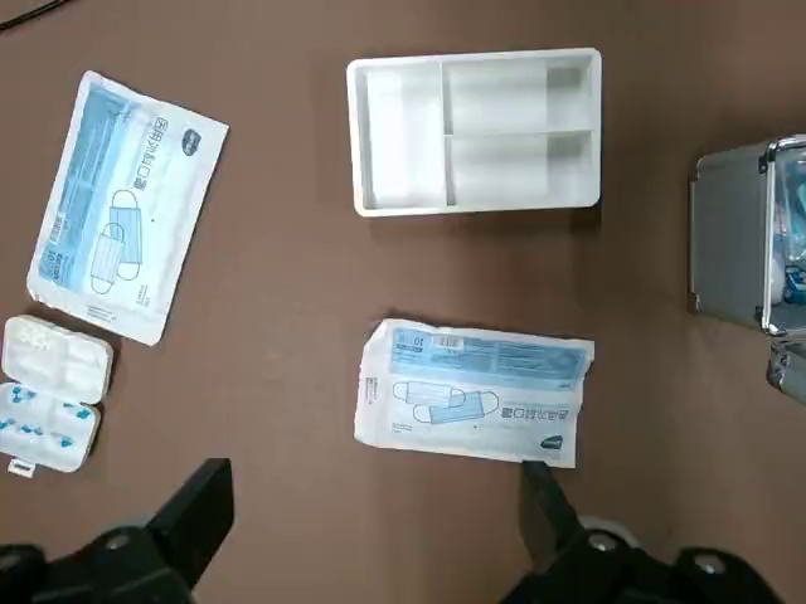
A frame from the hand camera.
- Give me the range from the camera to the blue-white printed packet located at (472, 389).
- 0.516 m
- Is the blue-white printed packet located at (472, 389) on the gripper's right or left side?
- Right
